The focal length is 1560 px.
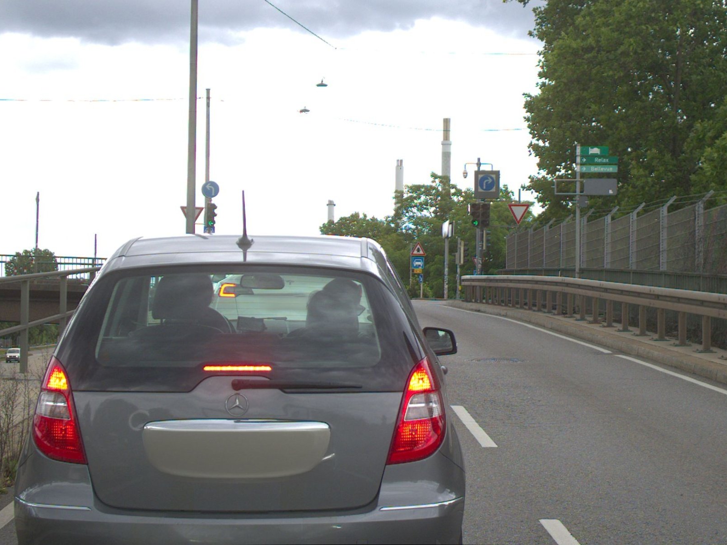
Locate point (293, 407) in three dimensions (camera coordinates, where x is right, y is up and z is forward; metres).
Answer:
(-0.26, -0.49, 5.71)

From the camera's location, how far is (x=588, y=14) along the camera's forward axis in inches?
1707

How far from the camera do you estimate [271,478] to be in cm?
572

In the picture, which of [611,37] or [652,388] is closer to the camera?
[652,388]

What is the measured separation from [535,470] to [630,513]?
1.62 metres

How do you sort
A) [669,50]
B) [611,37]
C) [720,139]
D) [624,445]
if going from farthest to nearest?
[611,37] > [669,50] > [720,139] > [624,445]

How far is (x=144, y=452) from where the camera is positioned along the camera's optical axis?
5715 millimetres

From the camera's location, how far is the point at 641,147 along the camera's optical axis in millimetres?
39069

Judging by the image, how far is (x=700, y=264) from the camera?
25.3 m

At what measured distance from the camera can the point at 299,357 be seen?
599cm

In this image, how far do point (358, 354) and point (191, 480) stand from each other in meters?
0.86

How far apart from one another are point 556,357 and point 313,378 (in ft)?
52.9

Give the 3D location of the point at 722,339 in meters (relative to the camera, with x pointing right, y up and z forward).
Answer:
(4.81, -0.89, 20.91)

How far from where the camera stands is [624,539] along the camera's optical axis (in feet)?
27.3

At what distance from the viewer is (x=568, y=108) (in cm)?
4364

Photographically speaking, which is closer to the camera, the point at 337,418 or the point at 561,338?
the point at 337,418

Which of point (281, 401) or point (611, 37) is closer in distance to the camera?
point (281, 401)

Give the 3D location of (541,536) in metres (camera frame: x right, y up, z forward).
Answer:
(0.96, -1.41, 8.35)

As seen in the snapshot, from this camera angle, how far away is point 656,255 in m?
29.1

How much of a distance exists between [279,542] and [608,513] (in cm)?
406

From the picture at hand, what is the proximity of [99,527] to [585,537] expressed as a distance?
11.2 feet

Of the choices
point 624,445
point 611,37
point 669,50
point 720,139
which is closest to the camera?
point 624,445

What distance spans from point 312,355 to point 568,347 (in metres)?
18.4
